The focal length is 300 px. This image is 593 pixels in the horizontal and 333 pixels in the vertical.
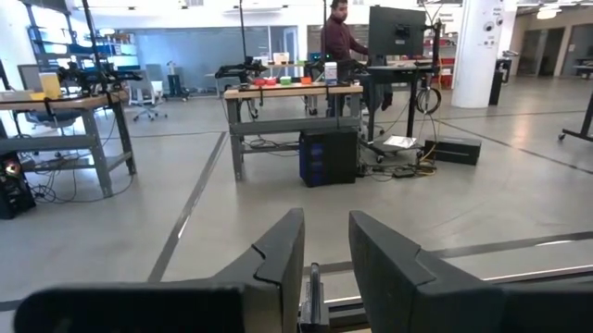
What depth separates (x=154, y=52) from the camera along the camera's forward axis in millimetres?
5099

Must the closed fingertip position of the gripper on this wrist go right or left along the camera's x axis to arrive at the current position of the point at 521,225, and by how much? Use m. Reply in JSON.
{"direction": "right", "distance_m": 1.403}

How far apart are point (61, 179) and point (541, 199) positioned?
4.227m

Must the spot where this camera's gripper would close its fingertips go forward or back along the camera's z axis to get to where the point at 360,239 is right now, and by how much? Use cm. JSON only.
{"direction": "back", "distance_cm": 2.0}

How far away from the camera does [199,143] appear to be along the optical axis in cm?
389.9

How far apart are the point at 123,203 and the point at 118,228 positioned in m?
0.426

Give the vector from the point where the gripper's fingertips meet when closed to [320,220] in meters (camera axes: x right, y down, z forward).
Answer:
(0.136, 0.333, 1.972)

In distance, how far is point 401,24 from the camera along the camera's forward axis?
2.804 meters

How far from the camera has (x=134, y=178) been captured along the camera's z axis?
9.617 ft

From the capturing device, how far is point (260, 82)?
2.554 m

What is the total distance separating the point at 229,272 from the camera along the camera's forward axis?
63 millimetres

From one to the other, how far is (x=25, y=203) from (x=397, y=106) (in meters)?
4.362

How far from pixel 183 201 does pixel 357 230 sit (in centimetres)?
256.2

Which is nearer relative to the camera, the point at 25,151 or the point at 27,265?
the point at 27,265

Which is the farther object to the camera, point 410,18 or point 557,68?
point 557,68

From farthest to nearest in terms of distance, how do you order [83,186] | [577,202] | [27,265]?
[83,186], [577,202], [27,265]

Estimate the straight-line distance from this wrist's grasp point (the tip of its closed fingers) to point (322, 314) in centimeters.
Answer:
18.4

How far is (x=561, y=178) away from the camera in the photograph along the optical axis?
8.102 ft

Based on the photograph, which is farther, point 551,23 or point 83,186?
point 551,23

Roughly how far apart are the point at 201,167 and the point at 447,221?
2.327 m

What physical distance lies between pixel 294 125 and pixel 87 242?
1748 millimetres

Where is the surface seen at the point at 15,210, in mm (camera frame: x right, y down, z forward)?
(-2219, 318, 2324)

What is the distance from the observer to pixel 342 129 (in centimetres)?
262.4

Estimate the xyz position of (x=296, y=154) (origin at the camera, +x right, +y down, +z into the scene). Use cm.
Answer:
(-2.2, -17.6, 334.8)

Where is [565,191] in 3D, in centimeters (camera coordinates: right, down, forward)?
(203.7, 16.9, 226.6)

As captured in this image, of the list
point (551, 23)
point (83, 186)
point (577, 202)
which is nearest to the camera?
point (577, 202)

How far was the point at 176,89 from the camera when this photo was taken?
526.8 cm
